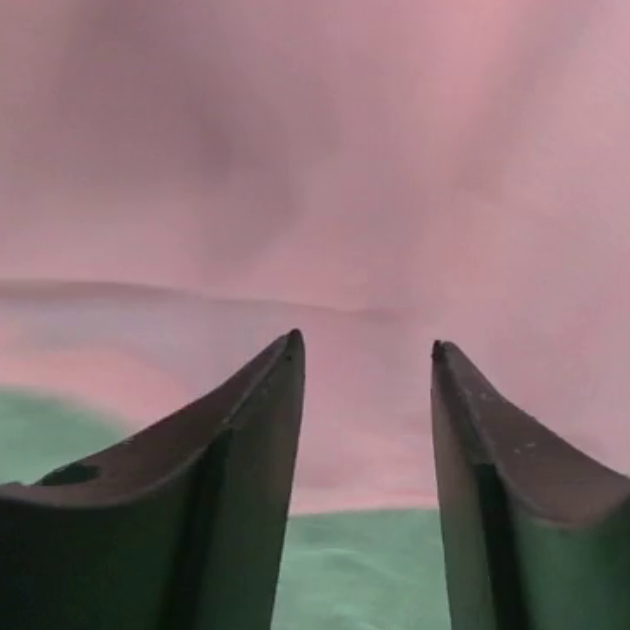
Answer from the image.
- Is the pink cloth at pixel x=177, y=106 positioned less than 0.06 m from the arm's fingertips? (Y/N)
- N
